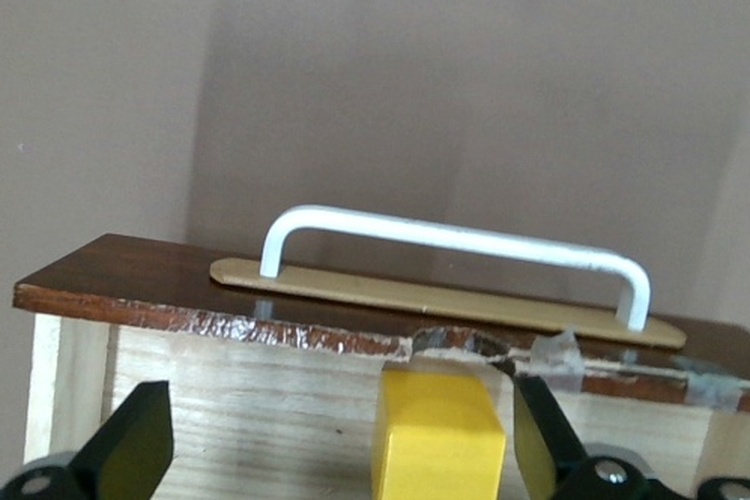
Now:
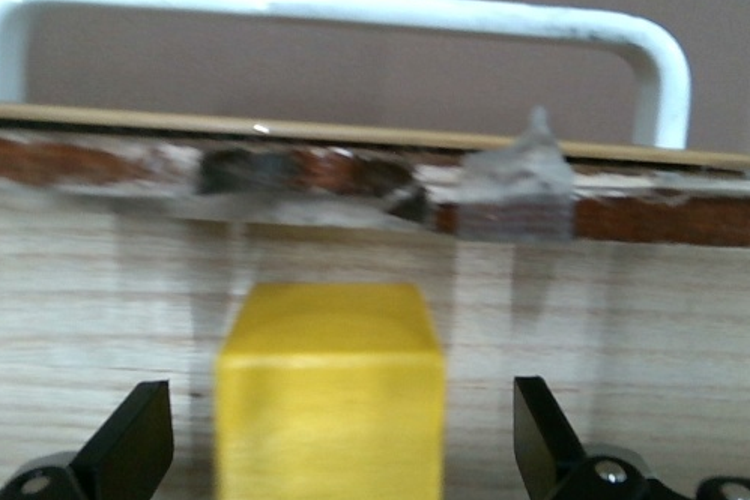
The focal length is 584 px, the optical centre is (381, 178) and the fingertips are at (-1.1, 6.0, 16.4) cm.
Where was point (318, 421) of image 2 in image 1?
[437, 462]
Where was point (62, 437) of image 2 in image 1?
[256, 450]
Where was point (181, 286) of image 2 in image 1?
[338, 366]
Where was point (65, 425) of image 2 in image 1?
[259, 443]
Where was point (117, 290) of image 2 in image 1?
[300, 366]
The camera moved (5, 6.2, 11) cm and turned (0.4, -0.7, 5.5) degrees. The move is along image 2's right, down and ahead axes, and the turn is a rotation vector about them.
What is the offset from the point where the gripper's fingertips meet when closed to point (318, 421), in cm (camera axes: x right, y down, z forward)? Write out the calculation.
Match in image 1: (437, 462)
Lens distortion: small
With the camera's turn undone = (437, 462) rotated by (-0.4, 0.7, -5.5) degrees = (472, 460)
Parallax in x = 472 - 318 = 154 px
Pixels from centre = 472 - 381 = 91 px
Depth = (focal length * move right - pixels from centre * move ahead) / parallax = (584 * 5 - 91 * 11) / 154 = (2920 - 1001) / 154 = 1919 / 154 = 12.5 cm
Right of the camera = (x - centre x) * depth / focal length = (318 - 381) * 12.5 / 584 = -1.3 cm
Down from the camera = (y - centre y) * depth / focal length = (421 - 178) * 12.5 / 584 = 5.2 cm
Offset = (right, down, depth) - fingertips = (-1.3, 5.2, 12.5) - (-1.1, 6.0, 16.4) = (-0.2, -0.8, -3.9) cm
Between the fingers? maybe
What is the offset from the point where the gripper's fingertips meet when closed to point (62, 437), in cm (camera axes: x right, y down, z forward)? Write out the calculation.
Match in image 1: (256, 450)
Lens distortion: small
With the camera's turn undone = (256, 450) rotated by (-0.4, 0.7, -5.5) degrees = (290, 465)
Parallax in x = 290 - 62 = 228 px
Pixels from centre = 290 - 381 = -91 px
Depth = (focal length * move right - pixels from centre * move ahead) / parallax = (584 * 5 - (-91) * 11) / 228 = (2920 - (-1001)) / 228 = 3921 / 228 = 17.2 cm
Right of the camera: about -9.5 cm
Down from the camera: about 7.8 cm
Offset = (right, down, depth) - fingertips = (-9.5, 7.8, 17.2) - (-1.1, 6.0, 16.4) = (-8.4, 1.8, 0.8) cm
Between the fingers? no
